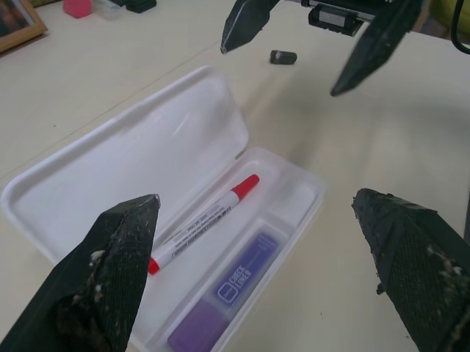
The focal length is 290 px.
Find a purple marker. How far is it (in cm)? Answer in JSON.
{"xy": [204, 324], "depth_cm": 20.8}
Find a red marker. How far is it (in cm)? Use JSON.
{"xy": [180, 241], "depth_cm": 24.6}
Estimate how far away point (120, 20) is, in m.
0.563
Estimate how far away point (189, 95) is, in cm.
26.2
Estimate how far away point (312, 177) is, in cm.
29.7
